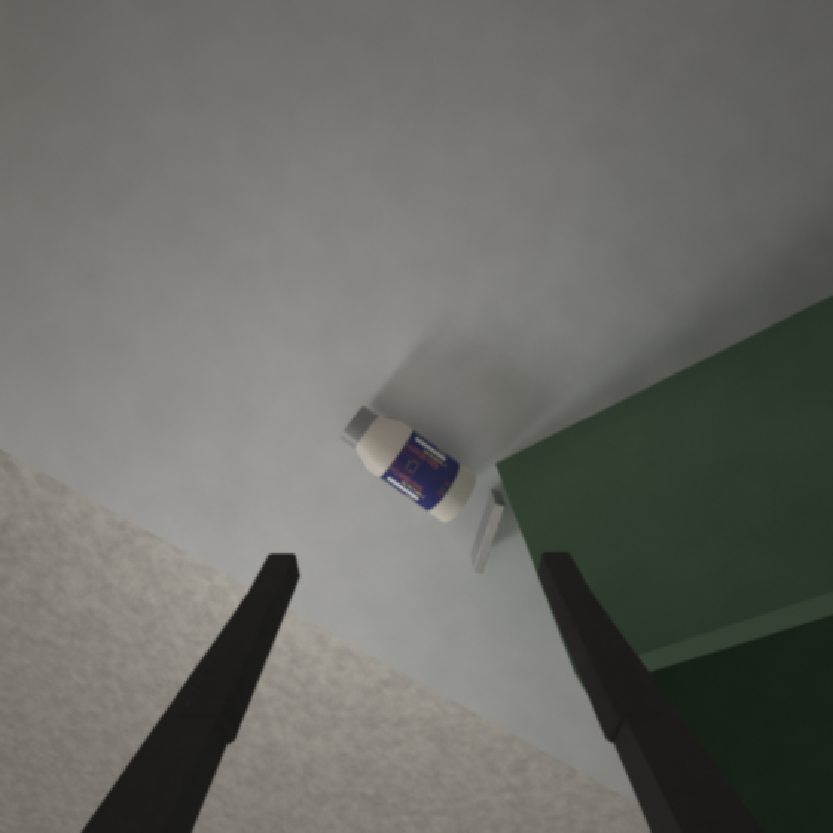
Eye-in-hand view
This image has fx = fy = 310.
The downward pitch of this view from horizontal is 75 deg.
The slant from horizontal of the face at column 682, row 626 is 90 deg.
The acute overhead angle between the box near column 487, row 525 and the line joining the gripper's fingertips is 77 deg.
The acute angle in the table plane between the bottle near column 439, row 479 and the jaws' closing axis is 36 deg.
